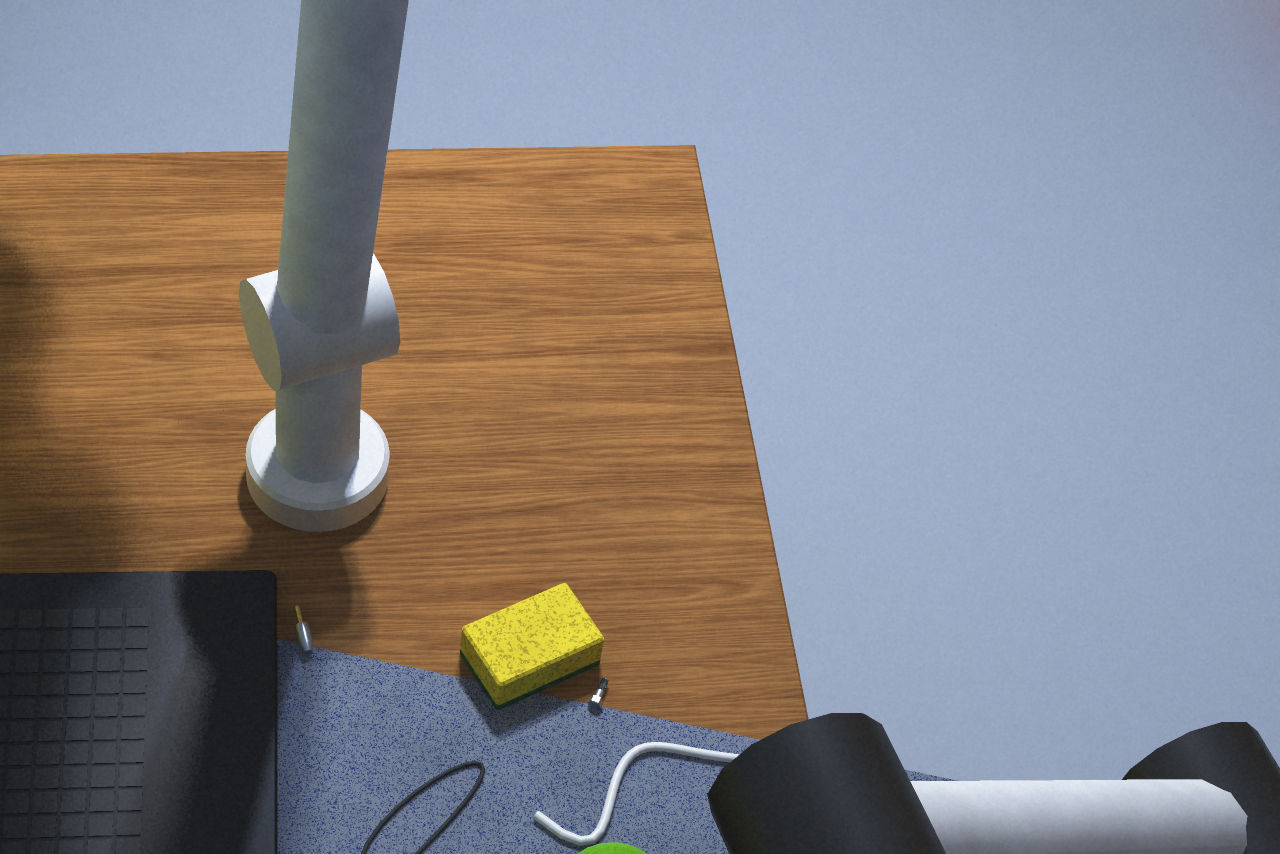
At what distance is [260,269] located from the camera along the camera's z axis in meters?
2.03

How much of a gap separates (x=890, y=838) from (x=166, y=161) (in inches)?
44.80

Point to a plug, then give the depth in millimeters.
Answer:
(303, 634), 1799 millimeters

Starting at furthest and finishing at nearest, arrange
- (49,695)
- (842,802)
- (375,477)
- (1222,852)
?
(375,477) > (49,695) > (1222,852) > (842,802)

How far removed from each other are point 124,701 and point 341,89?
0.51m

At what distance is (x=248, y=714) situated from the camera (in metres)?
1.75

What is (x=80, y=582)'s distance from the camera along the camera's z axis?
1.80 meters

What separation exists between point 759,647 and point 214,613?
1.326 feet

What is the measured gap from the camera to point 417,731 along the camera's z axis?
177.0 centimetres

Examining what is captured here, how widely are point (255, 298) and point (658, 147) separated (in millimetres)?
553

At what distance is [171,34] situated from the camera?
120.72 inches

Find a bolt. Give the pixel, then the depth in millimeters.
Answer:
[598, 695], 1797 millimeters

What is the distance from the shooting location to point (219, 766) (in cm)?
172.2

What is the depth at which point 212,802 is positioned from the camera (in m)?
1.70

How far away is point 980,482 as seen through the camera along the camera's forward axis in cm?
275.7

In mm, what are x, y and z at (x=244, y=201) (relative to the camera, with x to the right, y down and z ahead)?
(-333, -190, 2076)

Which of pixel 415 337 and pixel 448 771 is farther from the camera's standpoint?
pixel 415 337

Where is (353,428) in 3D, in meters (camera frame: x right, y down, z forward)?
(-0.213, 0.001, 1.831)

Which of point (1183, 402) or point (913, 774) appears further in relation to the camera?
point (1183, 402)
